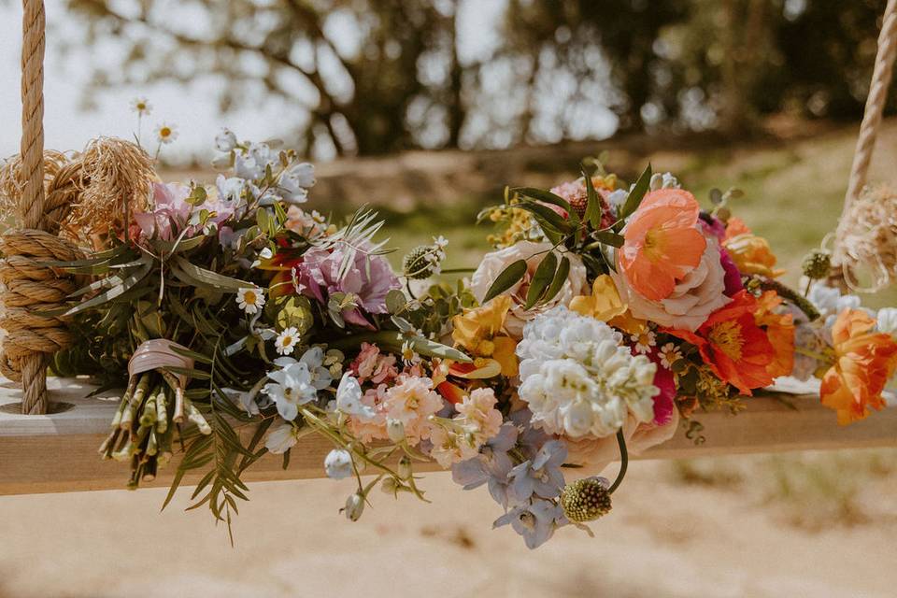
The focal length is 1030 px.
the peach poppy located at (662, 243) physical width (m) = 0.075
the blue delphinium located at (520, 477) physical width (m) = 0.071
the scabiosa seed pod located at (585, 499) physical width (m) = 0.029
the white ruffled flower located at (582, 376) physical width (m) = 0.089
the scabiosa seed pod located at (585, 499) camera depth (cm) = 64.0
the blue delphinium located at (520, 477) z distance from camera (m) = 0.680
